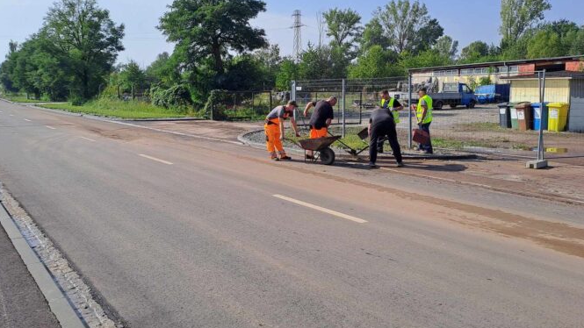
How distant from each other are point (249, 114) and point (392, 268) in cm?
2758

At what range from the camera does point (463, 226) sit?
716 cm

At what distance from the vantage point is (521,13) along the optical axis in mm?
79093

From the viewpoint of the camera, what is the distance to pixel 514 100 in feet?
84.0

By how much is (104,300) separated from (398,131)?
1939 centimetres

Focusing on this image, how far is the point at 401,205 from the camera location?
27.7ft

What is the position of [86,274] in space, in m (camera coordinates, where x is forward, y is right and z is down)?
(5.18, -2.13, 1.14)

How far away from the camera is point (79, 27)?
6431cm

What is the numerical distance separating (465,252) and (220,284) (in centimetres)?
291

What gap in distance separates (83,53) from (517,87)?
54.2 m

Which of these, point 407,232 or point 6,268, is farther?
point 407,232

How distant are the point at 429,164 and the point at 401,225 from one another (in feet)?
22.3

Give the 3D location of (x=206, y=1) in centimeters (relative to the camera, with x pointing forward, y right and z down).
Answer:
(3537, -603, -1153)

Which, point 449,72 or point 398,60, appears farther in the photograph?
point 398,60

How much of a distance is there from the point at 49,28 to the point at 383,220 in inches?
2643

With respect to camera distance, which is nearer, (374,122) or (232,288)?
(232,288)

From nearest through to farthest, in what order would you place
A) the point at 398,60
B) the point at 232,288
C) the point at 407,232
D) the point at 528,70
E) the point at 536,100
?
the point at 232,288 < the point at 407,232 < the point at 536,100 < the point at 528,70 < the point at 398,60

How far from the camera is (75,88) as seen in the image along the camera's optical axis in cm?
6153

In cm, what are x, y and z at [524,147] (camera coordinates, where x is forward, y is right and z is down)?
(1647, 751, -53)

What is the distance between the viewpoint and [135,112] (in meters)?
37.0

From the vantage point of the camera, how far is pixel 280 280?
497cm

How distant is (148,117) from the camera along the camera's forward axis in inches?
1268

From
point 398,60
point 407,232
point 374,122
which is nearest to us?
point 407,232
